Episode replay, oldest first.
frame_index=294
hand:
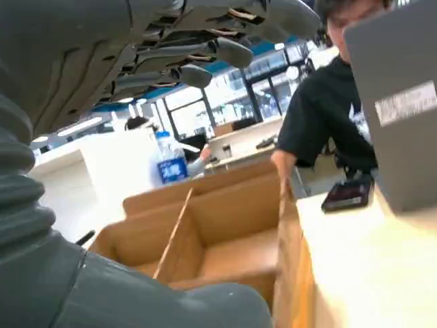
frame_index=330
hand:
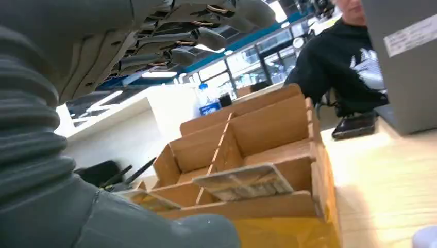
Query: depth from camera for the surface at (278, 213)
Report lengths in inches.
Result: 6 inches
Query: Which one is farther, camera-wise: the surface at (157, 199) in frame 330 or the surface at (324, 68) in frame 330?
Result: the surface at (324, 68) in frame 330
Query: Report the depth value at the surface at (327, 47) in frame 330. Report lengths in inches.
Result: 27 inches
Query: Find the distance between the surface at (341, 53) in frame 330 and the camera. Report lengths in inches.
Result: 27 inches
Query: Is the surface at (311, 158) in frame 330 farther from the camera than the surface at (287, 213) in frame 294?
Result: no
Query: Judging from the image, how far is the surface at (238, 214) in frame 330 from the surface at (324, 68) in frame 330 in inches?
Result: 27 inches
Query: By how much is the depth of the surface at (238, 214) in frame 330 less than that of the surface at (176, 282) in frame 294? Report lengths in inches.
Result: 3 inches
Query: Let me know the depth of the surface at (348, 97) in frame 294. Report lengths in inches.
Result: 28 inches
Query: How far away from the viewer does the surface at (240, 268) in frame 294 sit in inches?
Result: 10 inches
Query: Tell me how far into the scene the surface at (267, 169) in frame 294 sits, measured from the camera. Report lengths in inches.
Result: 11 inches
